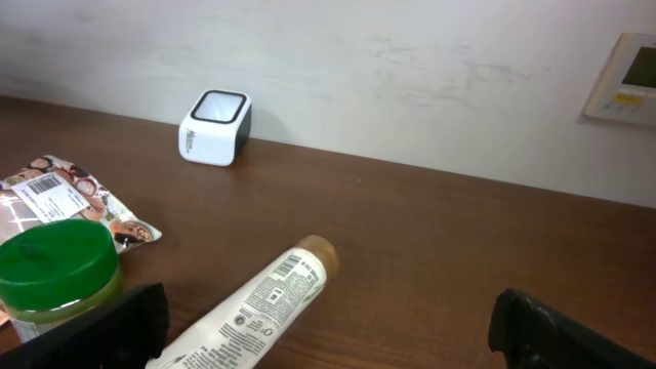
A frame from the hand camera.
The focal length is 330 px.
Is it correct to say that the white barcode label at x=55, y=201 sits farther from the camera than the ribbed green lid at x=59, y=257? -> yes
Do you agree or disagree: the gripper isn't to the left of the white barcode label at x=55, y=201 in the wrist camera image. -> agree
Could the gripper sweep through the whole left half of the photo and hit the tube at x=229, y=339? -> yes
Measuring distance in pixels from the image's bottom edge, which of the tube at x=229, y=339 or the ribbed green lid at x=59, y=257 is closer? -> the tube
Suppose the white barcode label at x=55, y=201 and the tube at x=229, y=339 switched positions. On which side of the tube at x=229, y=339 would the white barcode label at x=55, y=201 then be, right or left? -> right
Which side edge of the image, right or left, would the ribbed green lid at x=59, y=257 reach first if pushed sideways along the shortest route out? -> left
